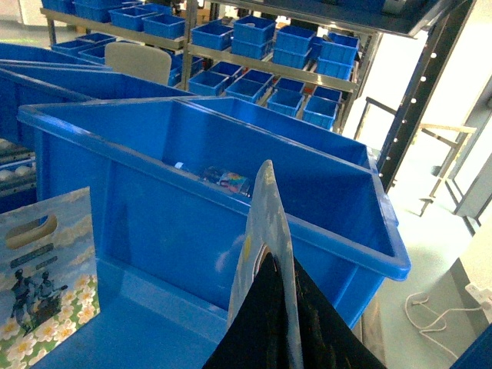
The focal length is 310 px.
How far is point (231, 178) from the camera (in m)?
0.627
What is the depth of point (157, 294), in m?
0.373
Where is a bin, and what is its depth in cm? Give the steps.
Position in the image: (170, 223)
Opposite edges: (36, 139), (398, 279)
Apparent size = √((398 − 36)² + (279 − 139)²) = 388 px
Real size ≈ 43.0 cm
Distance = focal length × real size ÷ apparent size = 310 × 43.0 ÷ 388 = 34.4 cm
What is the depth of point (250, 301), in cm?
7.3
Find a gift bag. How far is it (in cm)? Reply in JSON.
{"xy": [48, 278], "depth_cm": 28.7}
